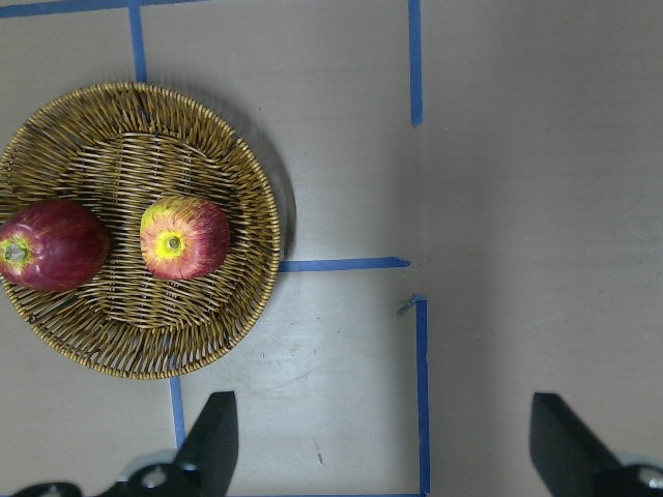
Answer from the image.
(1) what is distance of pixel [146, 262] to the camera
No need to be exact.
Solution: 38 cm.
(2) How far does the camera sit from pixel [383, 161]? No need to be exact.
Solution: 42 cm.
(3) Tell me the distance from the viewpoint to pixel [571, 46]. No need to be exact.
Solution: 40 cm.
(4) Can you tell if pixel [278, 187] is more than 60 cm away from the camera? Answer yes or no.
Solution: No.
